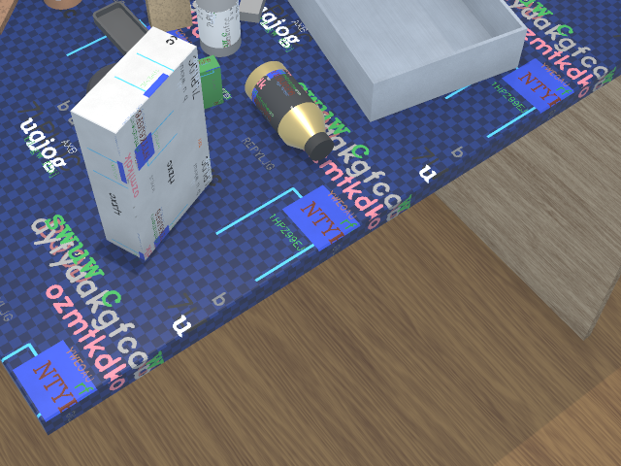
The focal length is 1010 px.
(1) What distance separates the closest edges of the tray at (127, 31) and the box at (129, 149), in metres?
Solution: 0.166
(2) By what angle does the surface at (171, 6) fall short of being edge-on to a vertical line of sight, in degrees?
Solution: 0
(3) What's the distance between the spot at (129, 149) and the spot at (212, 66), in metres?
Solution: 0.236
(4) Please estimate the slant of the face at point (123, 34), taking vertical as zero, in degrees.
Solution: 90
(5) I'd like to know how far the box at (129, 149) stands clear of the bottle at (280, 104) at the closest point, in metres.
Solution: 0.085
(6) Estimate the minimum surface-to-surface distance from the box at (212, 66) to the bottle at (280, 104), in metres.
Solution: 0.025
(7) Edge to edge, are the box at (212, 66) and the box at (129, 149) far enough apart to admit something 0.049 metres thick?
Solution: yes
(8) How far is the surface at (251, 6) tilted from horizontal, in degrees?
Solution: 0
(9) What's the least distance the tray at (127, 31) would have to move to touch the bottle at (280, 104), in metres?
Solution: 0.144
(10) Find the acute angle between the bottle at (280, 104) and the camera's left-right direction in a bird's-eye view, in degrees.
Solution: 58
